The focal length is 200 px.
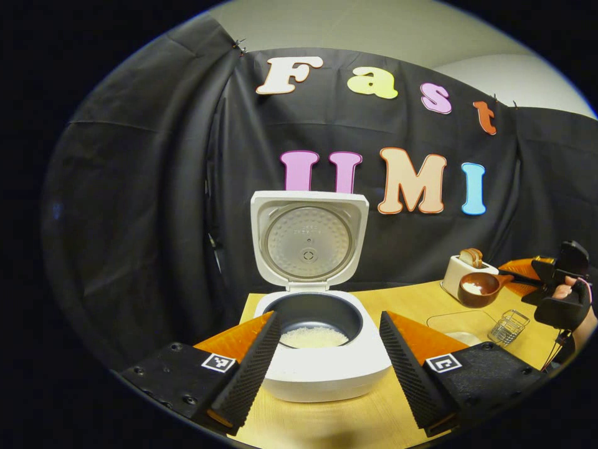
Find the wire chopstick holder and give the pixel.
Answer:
(507, 326)

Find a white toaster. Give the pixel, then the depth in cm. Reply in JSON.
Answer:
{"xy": [453, 274], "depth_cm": 57.8}

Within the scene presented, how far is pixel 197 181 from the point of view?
2.033 ft

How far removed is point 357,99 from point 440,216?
0.677 meters

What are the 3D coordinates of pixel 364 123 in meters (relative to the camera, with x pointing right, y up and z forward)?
(0.240, 0.457, 0.664)

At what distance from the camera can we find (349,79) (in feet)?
2.050

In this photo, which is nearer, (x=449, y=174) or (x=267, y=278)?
(x=267, y=278)

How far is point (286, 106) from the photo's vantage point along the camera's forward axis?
692 millimetres

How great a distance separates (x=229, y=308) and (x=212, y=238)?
1.199ft

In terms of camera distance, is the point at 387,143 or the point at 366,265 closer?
the point at 387,143

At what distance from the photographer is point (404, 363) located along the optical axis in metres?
0.067

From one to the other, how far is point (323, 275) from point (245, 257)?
399mm

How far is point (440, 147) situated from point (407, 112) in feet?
0.737

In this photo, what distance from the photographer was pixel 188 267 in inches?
23.90

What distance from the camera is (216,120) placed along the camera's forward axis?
2.067 feet

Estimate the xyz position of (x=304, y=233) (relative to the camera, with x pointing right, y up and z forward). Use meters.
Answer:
(0.011, -0.021, 0.407)

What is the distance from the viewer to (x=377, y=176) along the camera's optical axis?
0.707m

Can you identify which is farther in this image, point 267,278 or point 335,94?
point 335,94

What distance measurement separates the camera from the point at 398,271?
80.4cm

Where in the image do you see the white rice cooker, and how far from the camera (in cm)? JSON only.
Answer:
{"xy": [322, 368], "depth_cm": 20.8}
